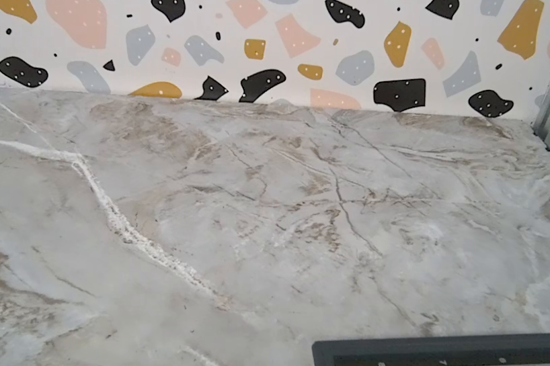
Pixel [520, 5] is 10 cm above the table.
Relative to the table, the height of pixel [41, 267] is 0 cm.
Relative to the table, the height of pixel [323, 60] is 4 cm.
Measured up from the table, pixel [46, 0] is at 7 cm.
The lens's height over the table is 20 cm.
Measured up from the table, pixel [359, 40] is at 6 cm.
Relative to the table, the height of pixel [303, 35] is 6 cm.
